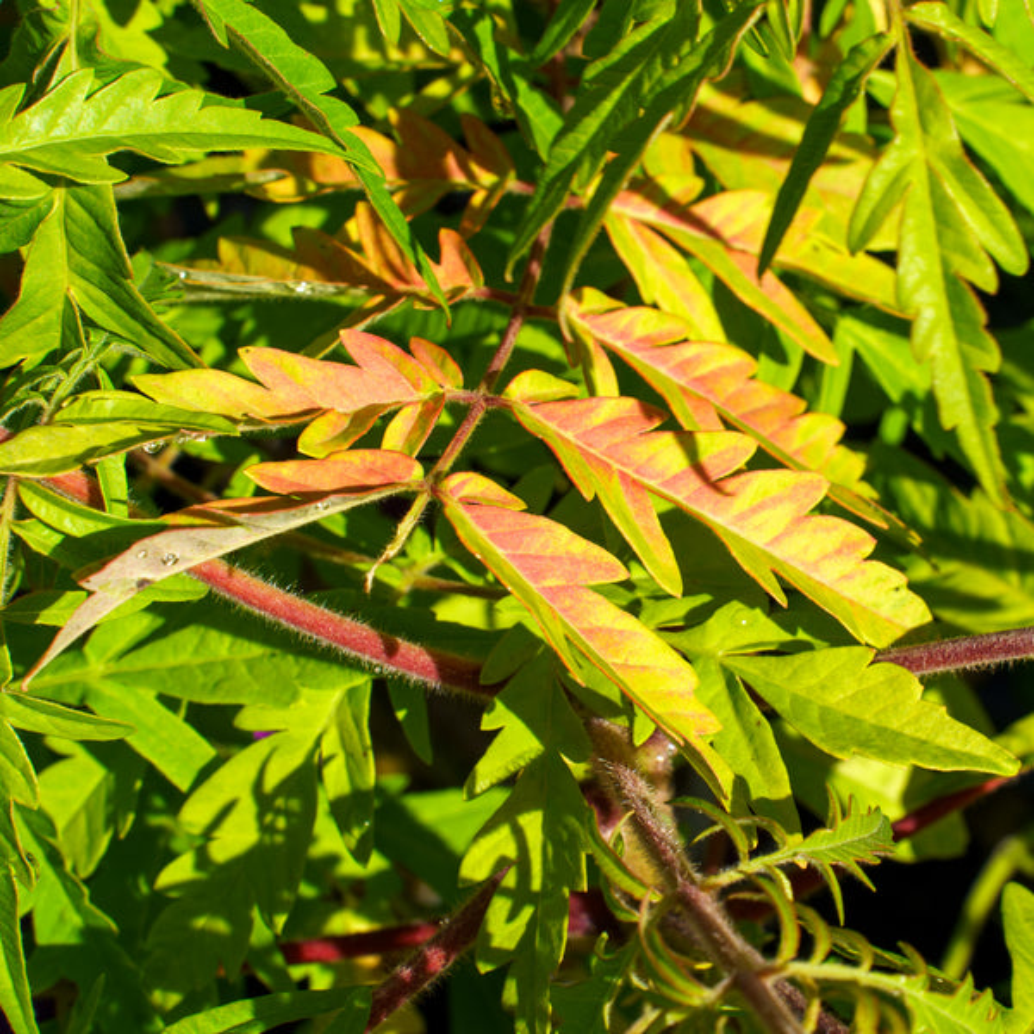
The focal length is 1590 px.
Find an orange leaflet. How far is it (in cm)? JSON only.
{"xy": [722, 505], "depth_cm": 29.2}
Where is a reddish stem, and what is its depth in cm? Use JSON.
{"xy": [314, 614], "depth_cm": 29.9}
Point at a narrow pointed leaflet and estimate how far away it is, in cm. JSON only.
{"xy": [943, 259], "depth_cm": 29.5}
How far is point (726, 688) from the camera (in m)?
0.309
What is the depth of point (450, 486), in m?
0.284
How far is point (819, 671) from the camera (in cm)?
30.1
